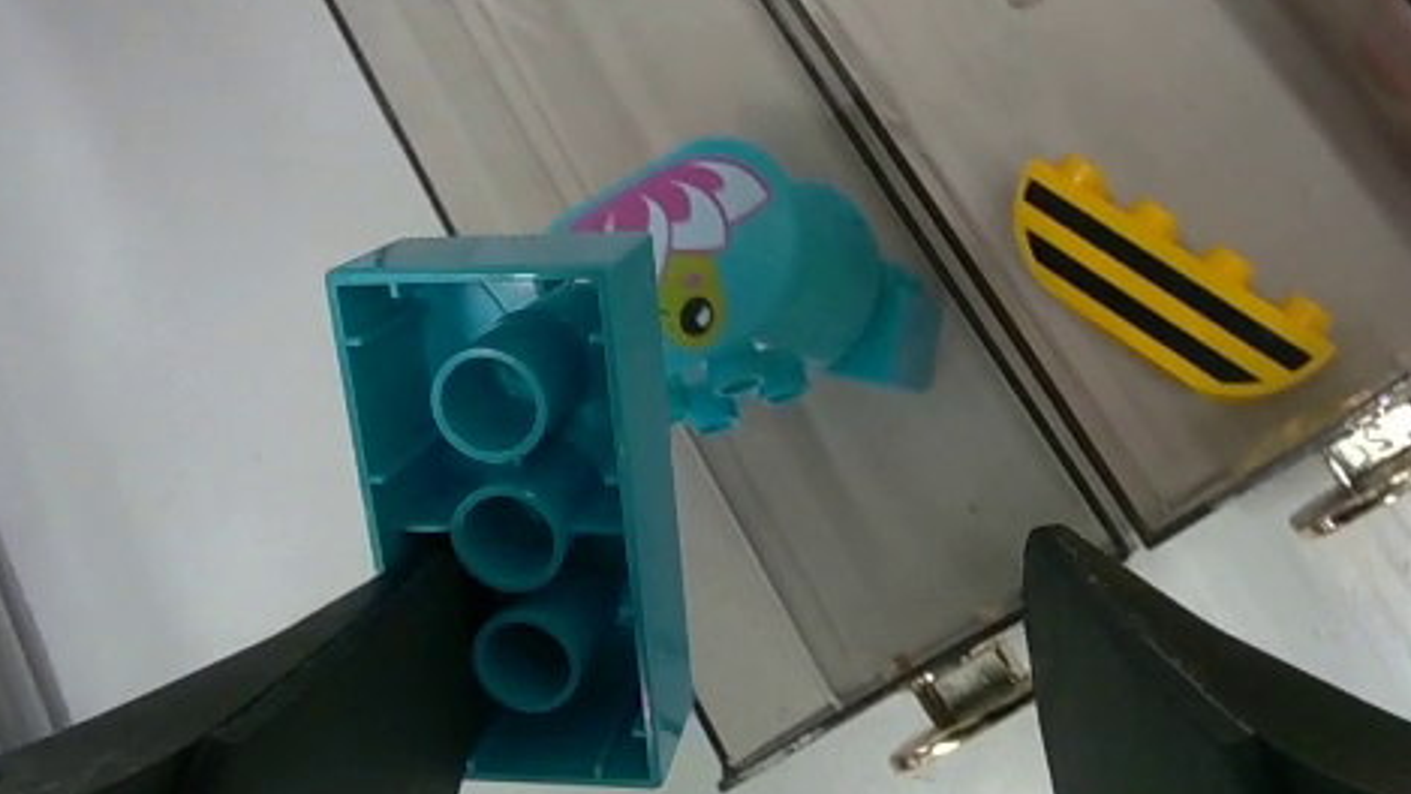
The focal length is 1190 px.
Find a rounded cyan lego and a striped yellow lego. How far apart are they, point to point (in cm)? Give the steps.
Rounded cyan lego: pixel (747, 290), depth ≈ 20.1 cm
Striped yellow lego: pixel (1174, 290), depth ≈ 20.8 cm
Difference in the image plane ≈ 7.4 cm
Depth difference = 20.8 − 20.1 = 0.7 cm
Straight-line distance = √(difference in the image plane² + depth difference²) = √(7.4² + 0.7²) = 7.4 cm
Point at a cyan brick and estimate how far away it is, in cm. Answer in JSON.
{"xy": [527, 515], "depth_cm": 13.7}
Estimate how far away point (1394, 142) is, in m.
0.226
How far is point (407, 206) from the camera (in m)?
0.304
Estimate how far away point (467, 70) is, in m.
0.299
